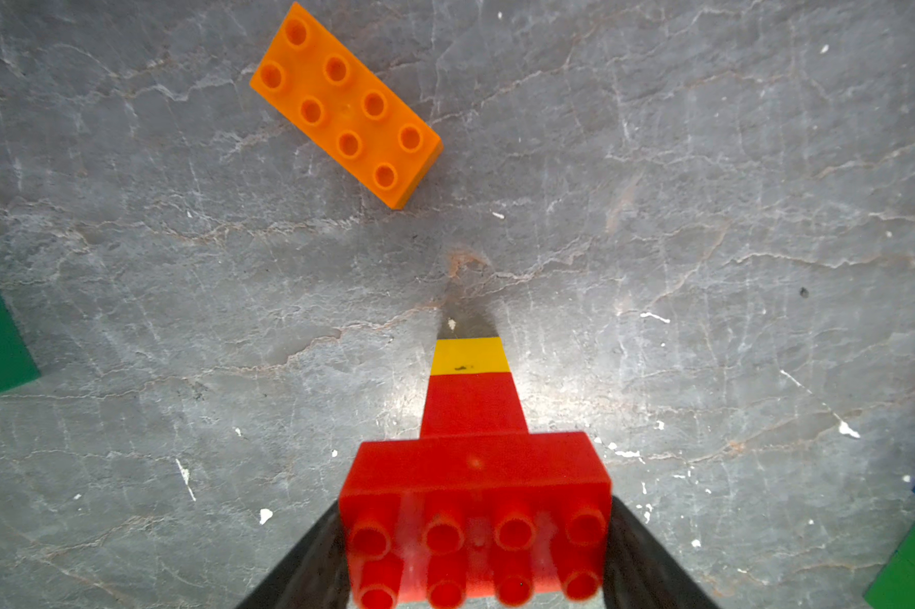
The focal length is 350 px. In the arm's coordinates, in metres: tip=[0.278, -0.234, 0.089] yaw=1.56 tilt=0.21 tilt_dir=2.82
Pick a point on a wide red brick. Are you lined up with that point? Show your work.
Wide red brick: at (473, 469)
Going straight down, the gripper lands at: (479, 507)
Error right in the image ~ -0.002 m
Error up in the image ~ 0.015 m
Image right, in the arm's axes = (cos(yaw), sin(yaw)) = (cos(1.56), sin(1.56)) = (0.011, 1.000)
Image up, in the arm's axes = (-sin(yaw), cos(yaw)) = (-1.000, 0.011)
Move = error right * image right + error up * image up = -0.002 * (0.011, 1.000) + 0.015 * (-1.000, 0.011) = (-0.015, -0.002) m
New position = tip + move = (0.278, -0.234) + (-0.015, -0.002) = (0.263, -0.236) m
Length of the move = sqrt((-0.015)**2 + (-0.002)**2) = 0.015 m
Lined up (within 0.02 m)? 0.015 < 0.02, so yes
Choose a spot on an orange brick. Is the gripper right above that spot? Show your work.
Orange brick: at (345, 107)
Going straight down, the gripper lands at: (479, 507)
Error right in the image ~ -0.045 m
Error up in the image ~ 0.109 m
Image right, in the arm's axes = (cos(yaw), sin(yaw)) = (cos(1.56), sin(1.56)) = (0.011, 1.000)
Image up, in the arm's axes = (-sin(yaw), cos(yaw)) = (-1.000, 0.011)
Move = error right * image right + error up * image up = -0.045 * (0.011, 1.000) + 0.109 * (-1.000, 0.011) = (-0.109, -0.044) m
New position = tip + move = (0.278, -0.234) + (-0.109, -0.044) = (0.169, -0.278) m
Length of the move = sqrt((-0.109)**2 + (-0.044)**2) = 0.118 m
Lined up (within 0.02 m)? 0.118 >= 0.02, so no
